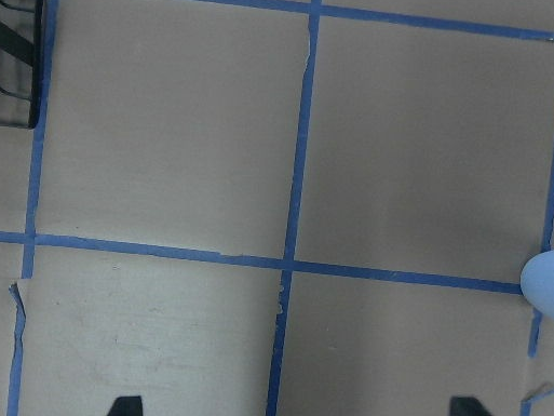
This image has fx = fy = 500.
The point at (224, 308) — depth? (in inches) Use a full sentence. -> The range from the camera to the point at (224, 308) is 18.3 inches.
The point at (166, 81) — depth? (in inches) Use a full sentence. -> The range from the camera to the point at (166, 81) is 18.2 inches.
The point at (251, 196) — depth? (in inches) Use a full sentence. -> The range from the camera to the point at (251, 196) is 18.4 inches.
